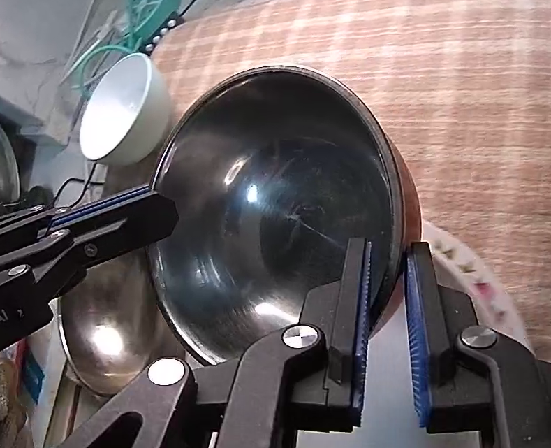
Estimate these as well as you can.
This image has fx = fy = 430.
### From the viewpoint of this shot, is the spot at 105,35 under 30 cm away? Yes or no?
no

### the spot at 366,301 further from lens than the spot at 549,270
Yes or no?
no

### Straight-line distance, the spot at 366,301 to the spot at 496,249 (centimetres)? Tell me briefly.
Looks like 15.5 cm.

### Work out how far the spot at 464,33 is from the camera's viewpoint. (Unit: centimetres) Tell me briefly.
25.2 cm from the camera.

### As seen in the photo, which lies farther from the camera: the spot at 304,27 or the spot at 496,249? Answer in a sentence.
The spot at 304,27, it's more distant.

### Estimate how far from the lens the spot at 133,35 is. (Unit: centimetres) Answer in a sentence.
It's 53.3 cm away.

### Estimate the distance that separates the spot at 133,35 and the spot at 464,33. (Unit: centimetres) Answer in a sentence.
My estimate is 45.1 cm.

